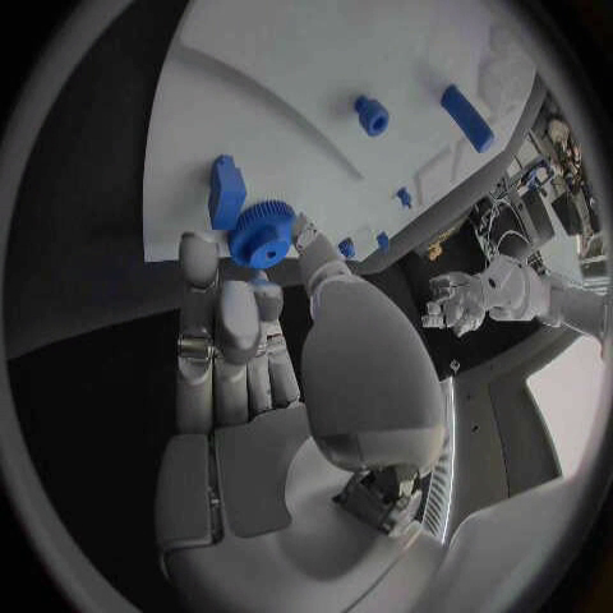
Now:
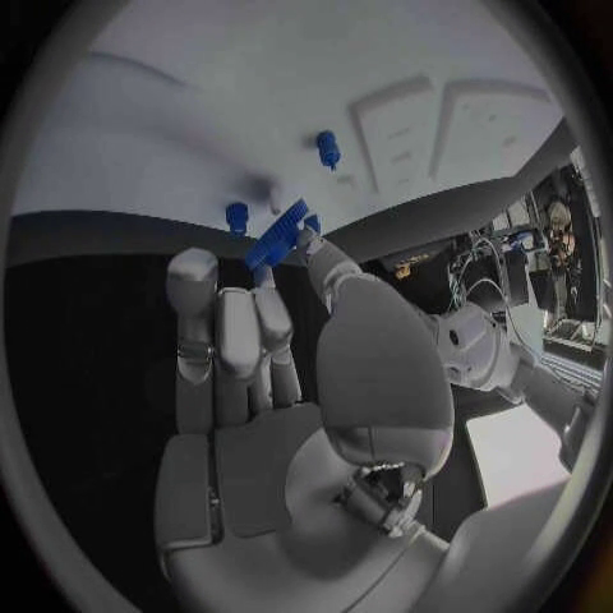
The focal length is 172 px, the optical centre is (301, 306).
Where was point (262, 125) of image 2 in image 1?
[377, 193]
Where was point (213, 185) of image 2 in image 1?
[340, 229]
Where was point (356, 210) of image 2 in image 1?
[407, 219]
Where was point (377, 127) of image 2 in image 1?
[426, 178]
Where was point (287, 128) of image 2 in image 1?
[387, 191]
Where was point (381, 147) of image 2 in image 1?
[427, 184]
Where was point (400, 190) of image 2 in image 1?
[434, 198]
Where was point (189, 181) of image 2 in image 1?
[329, 229]
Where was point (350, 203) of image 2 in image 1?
[405, 217]
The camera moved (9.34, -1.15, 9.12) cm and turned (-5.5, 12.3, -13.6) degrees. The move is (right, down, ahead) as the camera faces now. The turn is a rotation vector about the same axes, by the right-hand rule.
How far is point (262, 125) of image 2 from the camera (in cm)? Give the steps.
In image 1: (377, 193)
Lens distortion: too large to triangulate
Estimated depth ≈ 7.8 cm
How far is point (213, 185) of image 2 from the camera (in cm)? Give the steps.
In image 1: (340, 229)
Lens distortion: too large to triangulate
Estimated depth ≈ 11.3 cm
